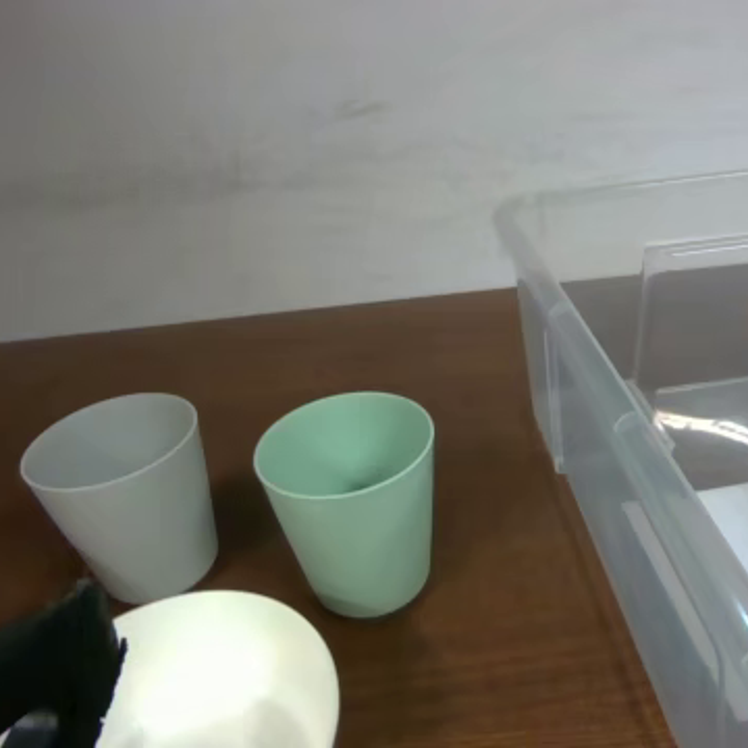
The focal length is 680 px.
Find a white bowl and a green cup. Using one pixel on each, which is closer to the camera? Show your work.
White bowl: pixel (227, 678), depth ~ 27.0 cm
Green cup: pixel (343, 456), depth ~ 33.6 cm
Depths: 27.0 < 33.6
Closer to the camera: white bowl
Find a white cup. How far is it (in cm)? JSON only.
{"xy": [136, 487], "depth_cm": 28.7}
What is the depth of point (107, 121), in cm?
54.1
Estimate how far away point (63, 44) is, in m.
0.511
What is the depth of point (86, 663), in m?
0.087
